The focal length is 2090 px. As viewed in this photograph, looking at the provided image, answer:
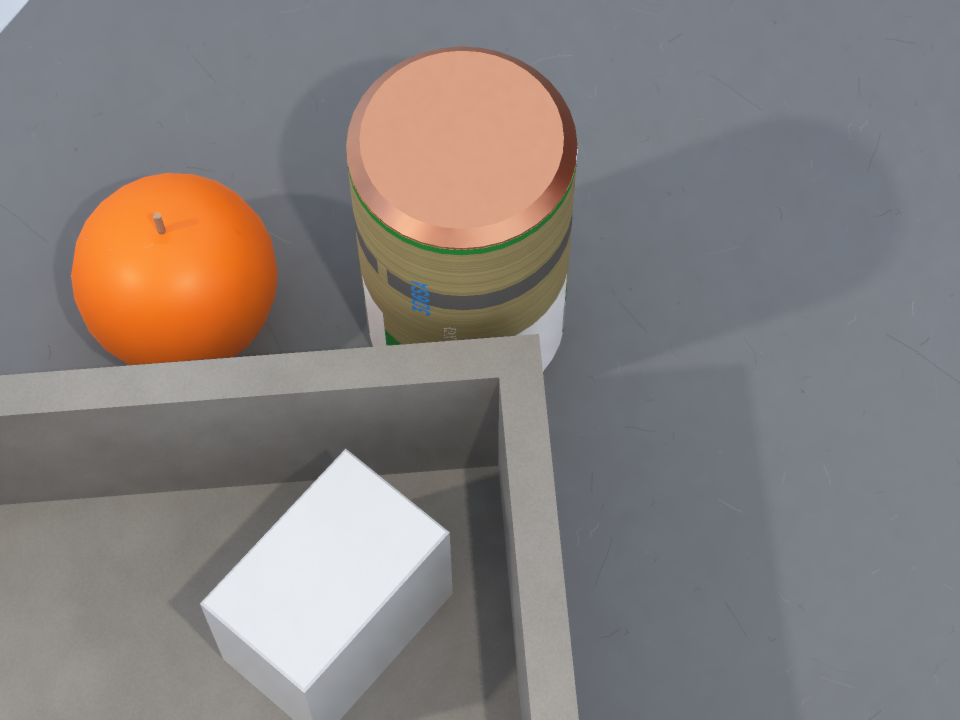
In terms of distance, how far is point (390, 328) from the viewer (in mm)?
654

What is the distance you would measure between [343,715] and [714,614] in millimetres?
121

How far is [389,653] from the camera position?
643 mm

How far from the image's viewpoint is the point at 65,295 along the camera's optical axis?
2.325ft

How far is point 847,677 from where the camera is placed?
65.3 centimetres

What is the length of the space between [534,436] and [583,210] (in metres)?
0.14

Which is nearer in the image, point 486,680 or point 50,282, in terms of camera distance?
point 486,680

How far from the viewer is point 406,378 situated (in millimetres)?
614

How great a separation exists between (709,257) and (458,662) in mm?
166

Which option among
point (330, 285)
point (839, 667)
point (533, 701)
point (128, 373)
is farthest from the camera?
point (330, 285)

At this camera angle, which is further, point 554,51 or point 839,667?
point 554,51

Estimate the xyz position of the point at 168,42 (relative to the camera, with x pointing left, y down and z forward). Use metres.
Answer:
(0.112, -0.114, 0.749)

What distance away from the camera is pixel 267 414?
2.050 ft

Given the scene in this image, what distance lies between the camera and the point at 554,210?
590mm

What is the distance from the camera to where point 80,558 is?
2.189ft

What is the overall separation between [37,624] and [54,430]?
7.3 cm

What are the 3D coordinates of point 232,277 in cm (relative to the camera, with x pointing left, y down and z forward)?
(7.7, -2.6, 65.3)
